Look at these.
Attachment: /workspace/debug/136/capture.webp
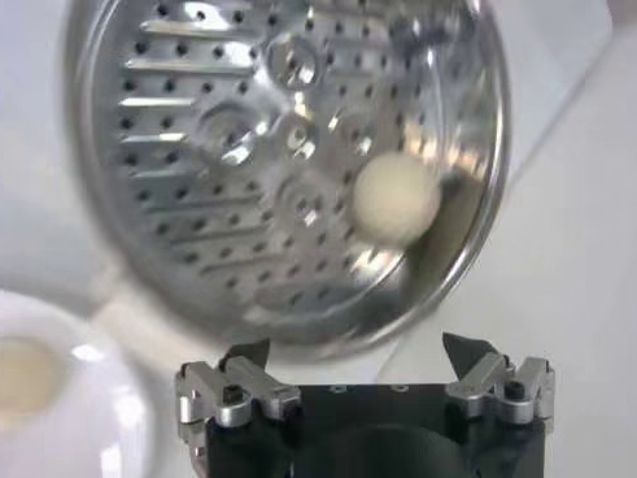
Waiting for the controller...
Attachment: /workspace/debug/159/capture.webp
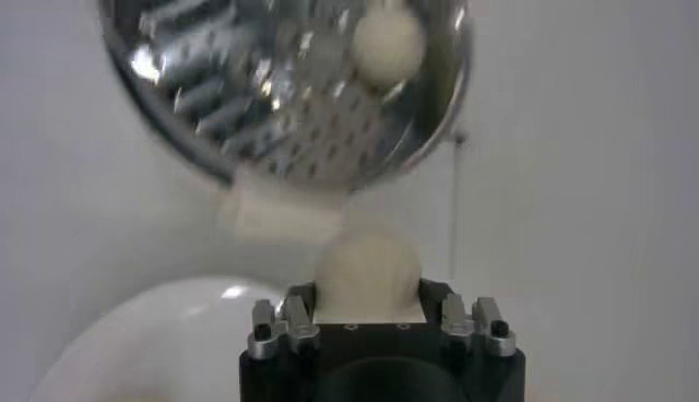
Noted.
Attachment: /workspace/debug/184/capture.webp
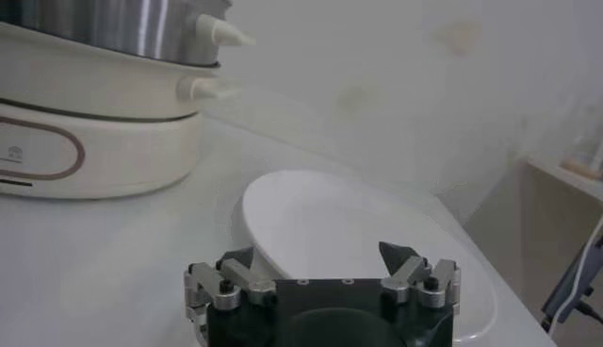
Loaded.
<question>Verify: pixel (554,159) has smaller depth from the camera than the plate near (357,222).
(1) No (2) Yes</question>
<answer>1</answer>
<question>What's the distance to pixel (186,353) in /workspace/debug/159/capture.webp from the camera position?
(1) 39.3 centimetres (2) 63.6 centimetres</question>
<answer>1</answer>
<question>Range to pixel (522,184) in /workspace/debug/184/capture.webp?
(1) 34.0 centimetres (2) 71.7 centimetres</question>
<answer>2</answer>
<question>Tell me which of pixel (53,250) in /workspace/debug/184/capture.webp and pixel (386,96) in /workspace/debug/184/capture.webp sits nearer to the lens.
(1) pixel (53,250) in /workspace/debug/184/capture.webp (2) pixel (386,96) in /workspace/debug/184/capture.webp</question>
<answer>1</answer>
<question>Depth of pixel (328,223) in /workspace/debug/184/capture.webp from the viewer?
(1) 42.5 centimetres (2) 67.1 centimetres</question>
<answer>1</answer>
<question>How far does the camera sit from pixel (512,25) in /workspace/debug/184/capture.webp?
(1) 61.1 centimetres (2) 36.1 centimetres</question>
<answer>1</answer>
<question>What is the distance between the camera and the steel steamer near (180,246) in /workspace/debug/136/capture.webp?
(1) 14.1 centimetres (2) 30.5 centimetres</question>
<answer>2</answer>
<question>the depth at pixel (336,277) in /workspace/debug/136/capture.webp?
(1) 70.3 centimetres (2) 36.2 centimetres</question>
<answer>2</answer>
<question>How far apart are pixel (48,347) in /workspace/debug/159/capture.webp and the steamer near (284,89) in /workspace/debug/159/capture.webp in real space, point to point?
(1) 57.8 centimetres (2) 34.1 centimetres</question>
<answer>2</answer>
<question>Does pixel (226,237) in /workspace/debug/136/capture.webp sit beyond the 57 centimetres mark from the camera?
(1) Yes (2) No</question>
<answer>2</answer>
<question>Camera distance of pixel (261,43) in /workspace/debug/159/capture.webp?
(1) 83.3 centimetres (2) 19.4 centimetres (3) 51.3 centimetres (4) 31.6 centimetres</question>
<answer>4</answer>
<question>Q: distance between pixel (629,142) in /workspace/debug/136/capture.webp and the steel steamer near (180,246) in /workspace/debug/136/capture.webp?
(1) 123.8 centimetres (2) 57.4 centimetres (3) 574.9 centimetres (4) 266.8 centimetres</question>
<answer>2</answer>
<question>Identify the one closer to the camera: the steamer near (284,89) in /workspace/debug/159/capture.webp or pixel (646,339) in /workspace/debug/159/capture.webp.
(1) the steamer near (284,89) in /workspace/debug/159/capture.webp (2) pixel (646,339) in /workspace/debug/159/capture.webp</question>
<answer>1</answer>
